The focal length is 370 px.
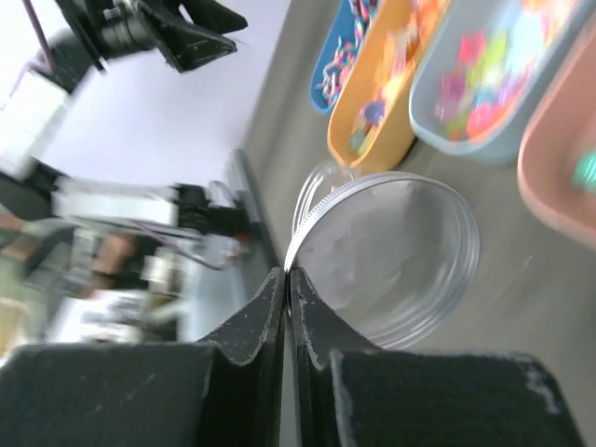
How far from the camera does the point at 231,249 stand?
846mm

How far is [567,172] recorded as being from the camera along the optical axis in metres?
0.192

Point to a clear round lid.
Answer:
(392, 261)

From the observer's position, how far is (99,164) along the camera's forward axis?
94.7cm

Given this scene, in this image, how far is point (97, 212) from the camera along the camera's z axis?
0.657 m

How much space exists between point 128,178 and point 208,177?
0.691 feet

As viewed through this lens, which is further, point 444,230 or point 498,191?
point 498,191

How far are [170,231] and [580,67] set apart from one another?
2.151 feet

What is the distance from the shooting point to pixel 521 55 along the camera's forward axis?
23.4 centimetres

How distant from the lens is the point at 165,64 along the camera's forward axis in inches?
33.35

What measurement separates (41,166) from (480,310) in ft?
2.288

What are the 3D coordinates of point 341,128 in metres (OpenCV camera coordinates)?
(0.047, -0.106, 0.396)

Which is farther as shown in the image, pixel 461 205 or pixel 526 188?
pixel 526 188

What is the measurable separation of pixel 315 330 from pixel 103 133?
0.990 metres

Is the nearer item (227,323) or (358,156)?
(227,323)

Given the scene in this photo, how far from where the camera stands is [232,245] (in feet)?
2.735

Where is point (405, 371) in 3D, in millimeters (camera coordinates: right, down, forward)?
(10, 13, 33)

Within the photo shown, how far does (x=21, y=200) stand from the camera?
606 millimetres
